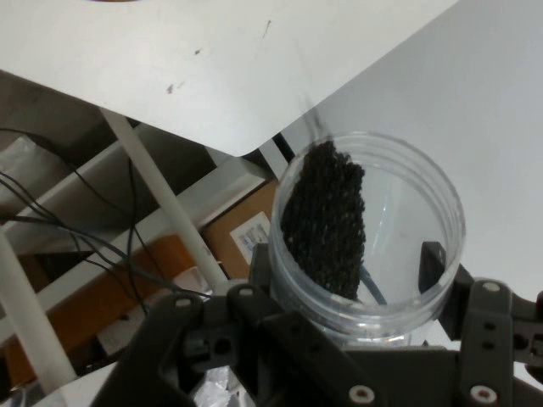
nearer the camera? the spot at (241,47) or the spot at (20,141)
[A] the spot at (241,47)
[B] the spot at (20,141)
[A]
Tell me whether the spot at (42,275) is closer to the camera than the spot at (477,39).
[A] No
[B] Yes
[A]
Find the real distance, not the image one, between the spot at (512,152) and the spot at (477,39).
[A] 0.21 m
[B] 0.10 m
[A]
